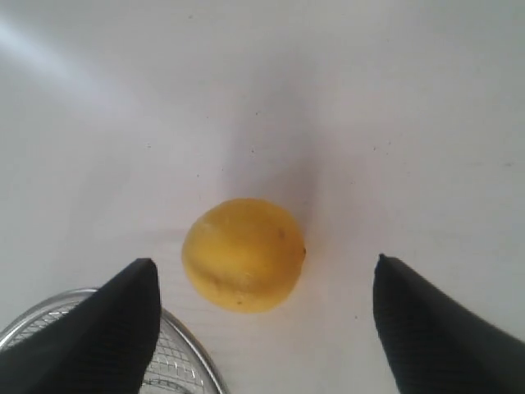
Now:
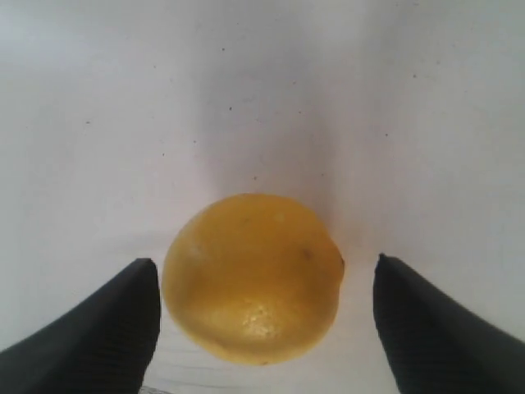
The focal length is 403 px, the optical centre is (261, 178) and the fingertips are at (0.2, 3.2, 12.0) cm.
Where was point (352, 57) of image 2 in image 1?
[337, 130]
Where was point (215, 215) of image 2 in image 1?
[226, 206]
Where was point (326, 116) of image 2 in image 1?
[313, 164]
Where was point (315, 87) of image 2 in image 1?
[310, 144]
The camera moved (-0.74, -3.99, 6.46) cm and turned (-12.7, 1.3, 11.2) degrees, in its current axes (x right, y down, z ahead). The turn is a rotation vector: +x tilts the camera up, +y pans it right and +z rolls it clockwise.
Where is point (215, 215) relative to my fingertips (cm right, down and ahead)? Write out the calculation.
Same point in image 1: (226, 206)
Lens distortion: small
Without the rotation = (226, 206) rotated by (12.7, -1.3, -11.2) degrees = (214, 124)
Parallax in y = 124 - 215 = -91 px
Pixels from centre = 124 - 178 = -54 px
Depth = (focal length * move down - pixels from centre * move ahead) / parallax = (403 * (-3.99) - (-54) * 6.46) / (-91) = (-1607.97 - (-348.84)) / (-91) = -1259.13 / (-91) = 13.8 cm
Right of the camera = (x - centre x) * depth / focal length = (215 - 261) * 13.8 / 403 = -1.6 cm
Down from the camera = (y - centre y) * depth / focal length = (215 - 178) * 13.8 / 403 = 1.3 cm
From the fingertips = (right, down, depth) - fingertips = (-1.6, 1.3, 13.8) - (0.2, 3.2, 12.0) = (-1.8, -1.9, 1.8) cm
Between the fingers? no
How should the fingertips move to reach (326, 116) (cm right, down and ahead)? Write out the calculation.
Same point in image 1: (313, 164)
Lens distortion: small
Without the rotation = (313, 164) rotated by (12.7, -1.3, -11.2) degrees = (293, 64)
Parallax in y = 64 - 116 = -52 px
Pixels from centre = 64 - 178 = -114 px
Depth = (focal length * move down - pixels from centre * move ahead) / parallax = (403 * (-3.99) - (-114) * 6.46) / (-52) = (-1607.97 - (-736.44)) / (-52) = -871.53 / (-52) = 16.8 cm
Right of the camera = (x - centre x) * depth / focal length = (326 - 261) * 16.8 / 403 = 2.7 cm
Down from the camera = (y - centre y) * depth / focal length = (116 - 178) * 16.8 / 403 = -2.6 cm
From the fingertips = (right, down, depth) - fingertips = (2.7, -2.6, 16.8) - (0.2, 3.2, 12.0) = (2.5, -5.8, 4.8) cm
Between the fingers? no
